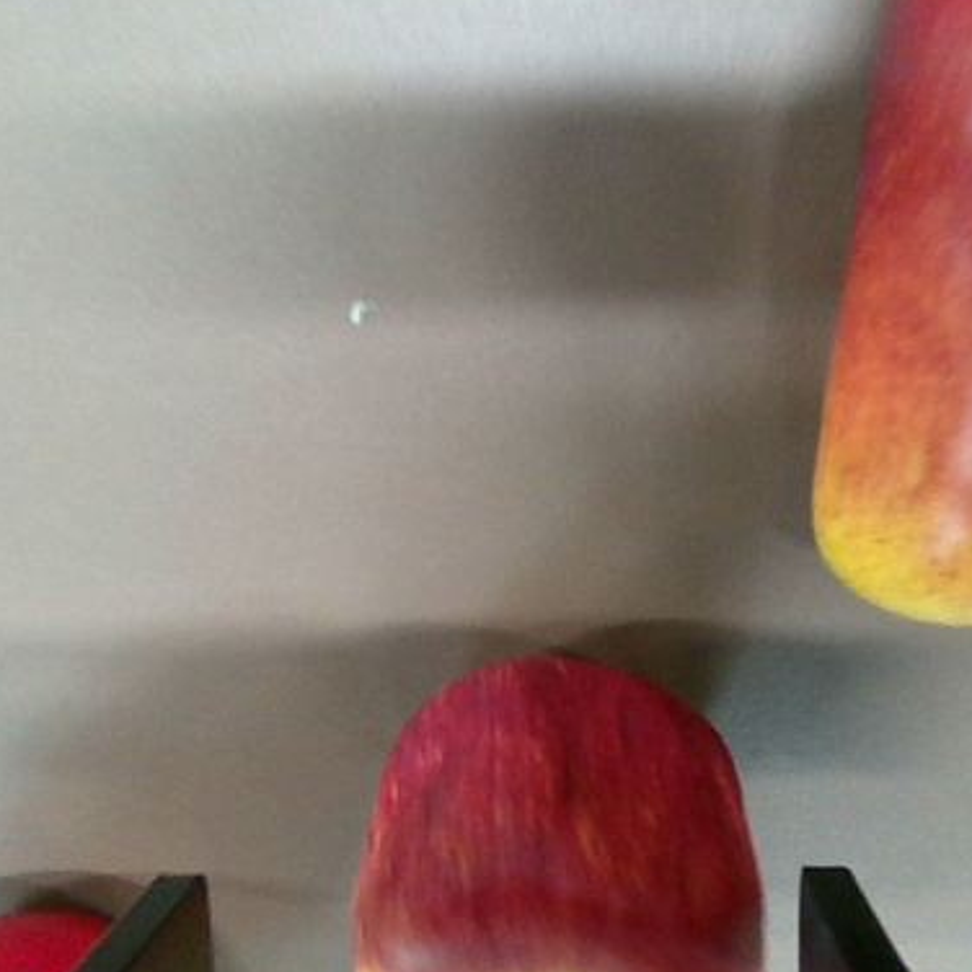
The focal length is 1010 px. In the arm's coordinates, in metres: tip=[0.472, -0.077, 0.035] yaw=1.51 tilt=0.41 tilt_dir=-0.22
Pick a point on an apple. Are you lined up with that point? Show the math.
Apple: pixel (557, 898)
Spot straight below the gripper: (511, 894)
Gap right in the image ≈ 0.010 m
Gap up in the image ≈ 0.021 m
Image right, in the arm's axes = (cos(yaw), sin(yaw)) = (cos(1.51), sin(1.51)) = (0.061, 0.998)
Image up, in the arm's axes = (-sin(yaw), cos(yaw)) = (-0.998, 0.061)
Move = gap right × image right + gap up × image up = 0.010 × (0.061, 0.998) + 0.021 × (-0.998, 0.061) = (-0.020, 0.011) m
Target = tip + move = (0.472, -0.077) + (-0.020, 0.011) = (0.452, -0.066) m
Length of the move = √((-0.020)² + 0.011²) = 0.023 m
Lined up (within 0.02 m)? 0.023 ≥ 0.02, so no
